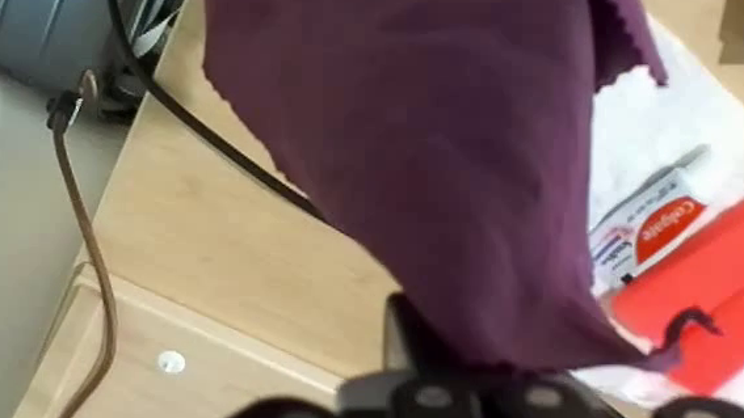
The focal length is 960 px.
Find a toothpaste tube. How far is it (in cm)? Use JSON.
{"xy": [654, 220], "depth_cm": 51.6}
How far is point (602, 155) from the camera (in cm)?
51.2
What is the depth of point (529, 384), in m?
0.132
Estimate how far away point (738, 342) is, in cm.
54.0
